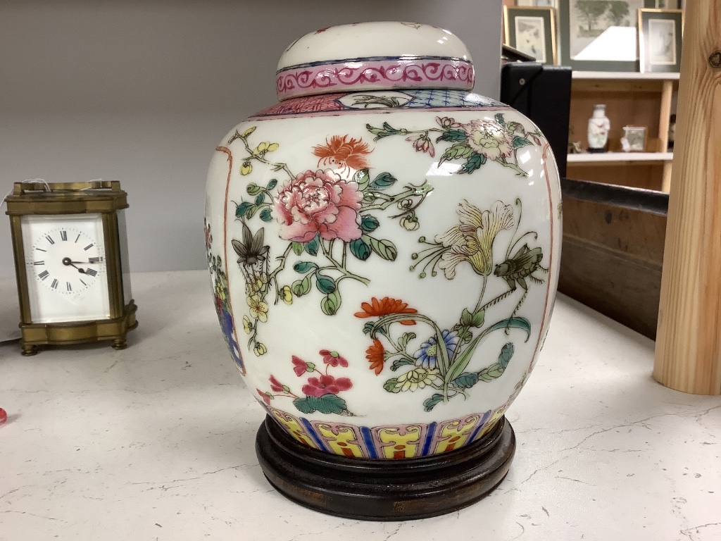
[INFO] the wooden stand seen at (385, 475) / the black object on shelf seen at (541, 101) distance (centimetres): 61.6
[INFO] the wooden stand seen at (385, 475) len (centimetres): 12.7
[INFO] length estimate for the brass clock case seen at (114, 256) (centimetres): 11.8
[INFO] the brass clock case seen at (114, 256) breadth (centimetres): 8.0
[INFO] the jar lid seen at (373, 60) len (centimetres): 9.8
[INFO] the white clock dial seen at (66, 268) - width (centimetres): 5.9
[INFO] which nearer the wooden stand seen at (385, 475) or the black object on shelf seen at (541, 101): wooden stand
